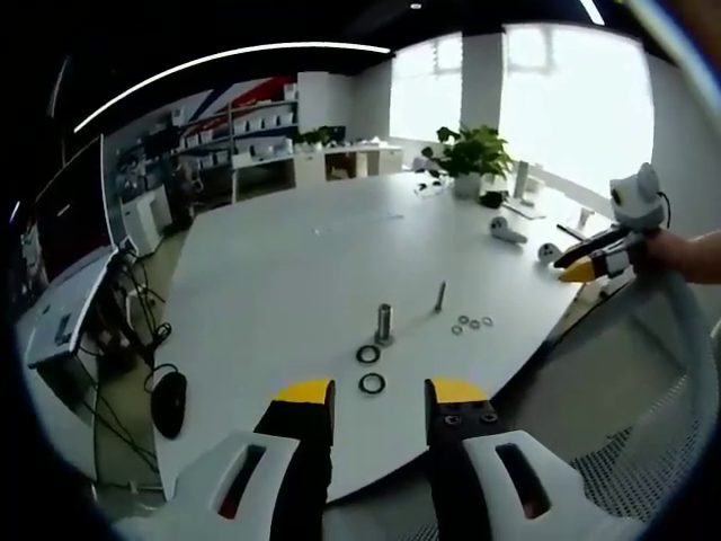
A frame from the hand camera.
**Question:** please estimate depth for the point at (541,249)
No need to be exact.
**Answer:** 54 cm

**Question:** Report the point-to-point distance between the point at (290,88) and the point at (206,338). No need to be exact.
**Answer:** 561 cm

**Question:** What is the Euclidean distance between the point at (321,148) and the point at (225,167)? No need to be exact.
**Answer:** 235 cm

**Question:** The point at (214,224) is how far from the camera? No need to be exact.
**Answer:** 76 cm

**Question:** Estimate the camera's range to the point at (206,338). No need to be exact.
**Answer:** 33 cm

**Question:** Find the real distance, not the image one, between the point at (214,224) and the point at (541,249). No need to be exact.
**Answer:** 112 cm

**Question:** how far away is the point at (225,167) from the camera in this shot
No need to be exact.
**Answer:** 371 cm

